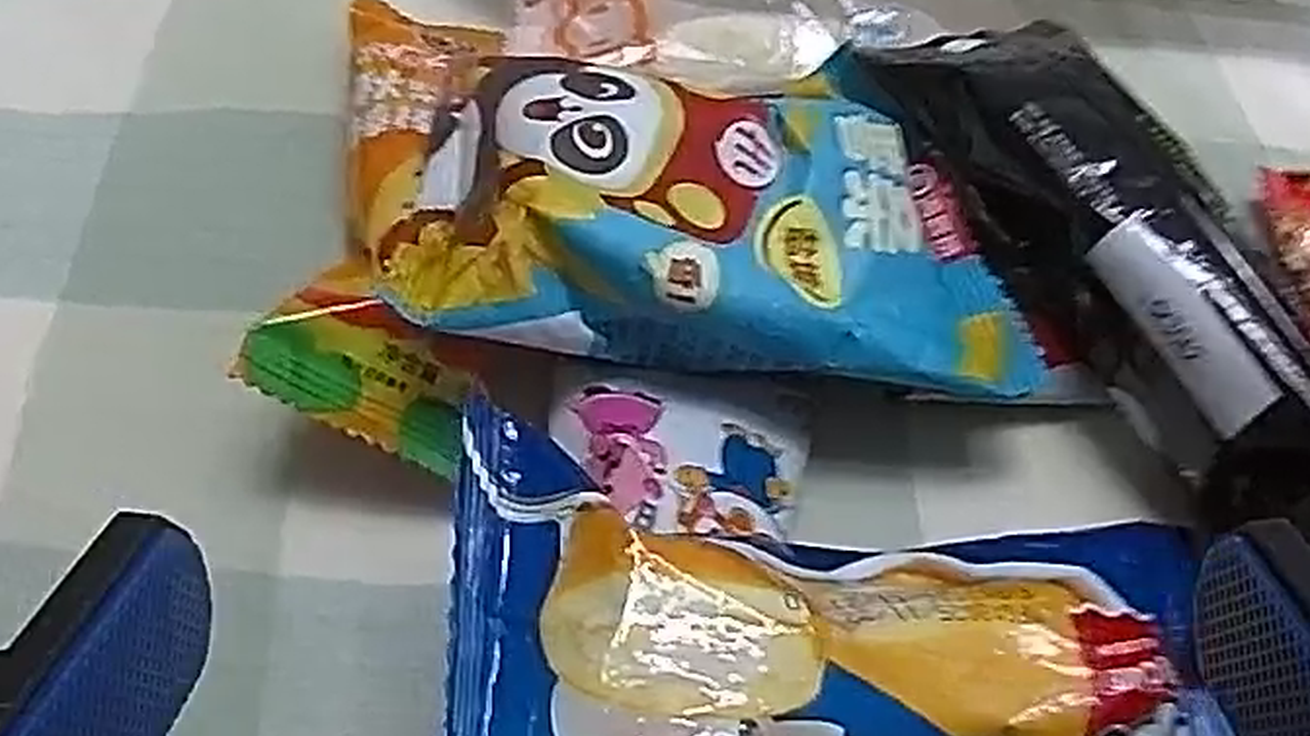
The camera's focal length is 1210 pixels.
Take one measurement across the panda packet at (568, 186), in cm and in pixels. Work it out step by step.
True size ≈ 10.7 cm
Edges: (349, 158), (972, 240)
Apparent size = √((972 − 349)² + (240 − 158)²) = 628 px
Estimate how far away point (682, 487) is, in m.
0.168
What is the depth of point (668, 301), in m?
0.169
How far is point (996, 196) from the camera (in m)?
0.199
